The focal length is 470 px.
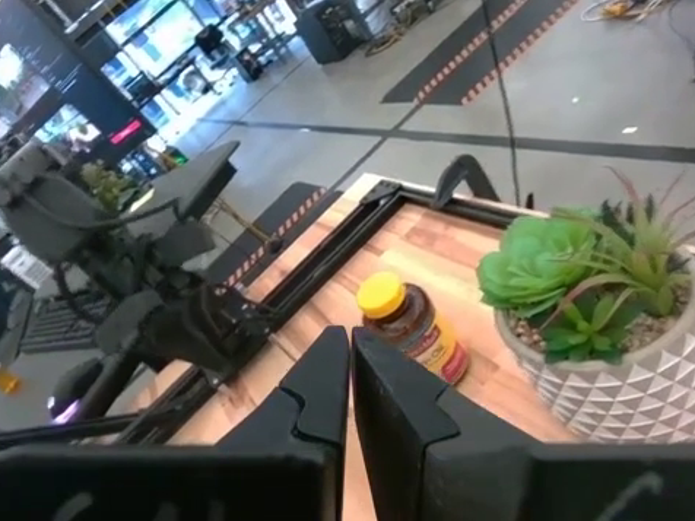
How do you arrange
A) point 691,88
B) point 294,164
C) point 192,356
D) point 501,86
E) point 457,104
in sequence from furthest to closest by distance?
point 294,164 → point 457,104 → point 501,86 → point 691,88 → point 192,356

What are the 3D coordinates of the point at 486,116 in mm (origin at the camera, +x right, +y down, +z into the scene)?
(768, -804, 2700)

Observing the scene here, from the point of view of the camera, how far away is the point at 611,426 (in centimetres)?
34.7

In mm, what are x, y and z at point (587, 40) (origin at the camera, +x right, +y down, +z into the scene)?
(1328, -1227, 2734)

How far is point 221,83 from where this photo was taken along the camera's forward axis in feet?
18.64

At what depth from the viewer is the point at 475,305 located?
0.57m

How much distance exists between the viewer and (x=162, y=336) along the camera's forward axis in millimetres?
409

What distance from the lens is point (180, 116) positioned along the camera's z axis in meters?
5.57

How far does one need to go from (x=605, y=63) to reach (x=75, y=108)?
2.47 m

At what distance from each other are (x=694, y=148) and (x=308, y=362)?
2.12m

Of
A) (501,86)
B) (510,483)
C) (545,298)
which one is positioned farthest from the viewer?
(501,86)

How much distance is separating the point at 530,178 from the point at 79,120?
1812 mm

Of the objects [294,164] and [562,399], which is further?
[294,164]

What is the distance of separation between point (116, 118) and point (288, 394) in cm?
106.9

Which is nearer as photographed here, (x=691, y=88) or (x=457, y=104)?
(x=691, y=88)

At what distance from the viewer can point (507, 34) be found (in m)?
3.37

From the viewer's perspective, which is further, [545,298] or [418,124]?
[418,124]

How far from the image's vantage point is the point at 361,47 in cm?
531.7

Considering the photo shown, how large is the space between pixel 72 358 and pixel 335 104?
3.90m

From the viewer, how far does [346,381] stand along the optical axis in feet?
0.25

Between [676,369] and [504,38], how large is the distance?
354.1cm

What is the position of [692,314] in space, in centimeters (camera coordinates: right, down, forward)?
(20.6, 3.2, 29.8)

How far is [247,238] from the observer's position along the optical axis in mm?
3209
